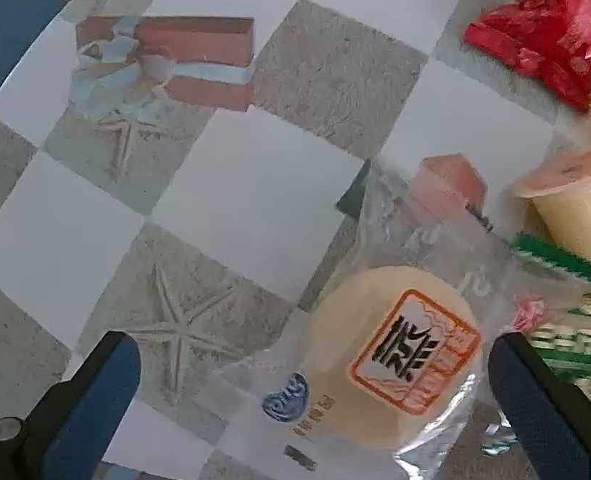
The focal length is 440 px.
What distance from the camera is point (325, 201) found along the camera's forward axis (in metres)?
0.17

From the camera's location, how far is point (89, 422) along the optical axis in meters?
0.08

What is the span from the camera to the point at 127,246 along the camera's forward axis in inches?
6.56

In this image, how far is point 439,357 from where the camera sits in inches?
4.39

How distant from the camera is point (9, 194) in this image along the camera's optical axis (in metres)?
0.17

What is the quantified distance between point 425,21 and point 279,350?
0.529ft

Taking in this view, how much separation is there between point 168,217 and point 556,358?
155 mm

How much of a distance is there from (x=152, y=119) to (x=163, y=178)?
0.092 ft

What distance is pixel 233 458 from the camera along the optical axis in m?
0.15

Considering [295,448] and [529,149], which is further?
[529,149]

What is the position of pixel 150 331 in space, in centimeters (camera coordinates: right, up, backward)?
(-5.5, -3.5, -16.0)

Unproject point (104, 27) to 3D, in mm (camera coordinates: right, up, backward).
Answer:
(-97, 104, -188)

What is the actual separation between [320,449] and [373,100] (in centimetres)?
14.1

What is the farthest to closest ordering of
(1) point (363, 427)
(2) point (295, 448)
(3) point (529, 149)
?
(3) point (529, 149) > (2) point (295, 448) > (1) point (363, 427)

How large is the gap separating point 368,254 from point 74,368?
0.13m

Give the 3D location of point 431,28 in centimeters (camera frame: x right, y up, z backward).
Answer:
(6.4, 9.9, -18.5)

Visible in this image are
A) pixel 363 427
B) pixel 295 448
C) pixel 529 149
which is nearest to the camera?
pixel 363 427

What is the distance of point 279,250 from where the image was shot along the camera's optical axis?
16.6 cm

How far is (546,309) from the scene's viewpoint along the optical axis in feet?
0.47

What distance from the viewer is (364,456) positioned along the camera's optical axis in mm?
150

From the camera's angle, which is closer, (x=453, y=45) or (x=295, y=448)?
(x=295, y=448)

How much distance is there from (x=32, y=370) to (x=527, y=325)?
196mm

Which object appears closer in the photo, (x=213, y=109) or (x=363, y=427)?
(x=363, y=427)
